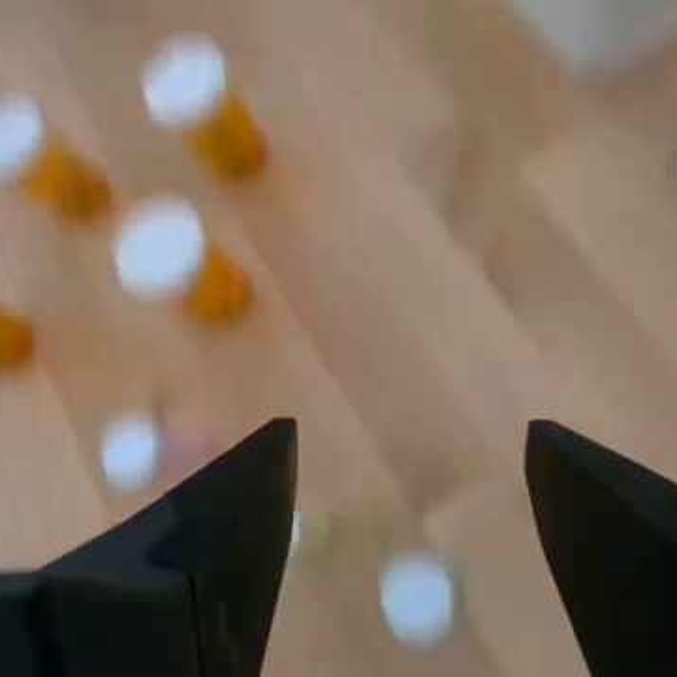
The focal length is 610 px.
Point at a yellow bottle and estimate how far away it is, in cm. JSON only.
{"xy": [194, 104], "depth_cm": 30.7}
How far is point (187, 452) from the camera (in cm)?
32.4
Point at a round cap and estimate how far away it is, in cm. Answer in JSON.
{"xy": [6, 125], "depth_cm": 33.2}
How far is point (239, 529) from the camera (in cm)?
6.8
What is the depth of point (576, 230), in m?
0.309
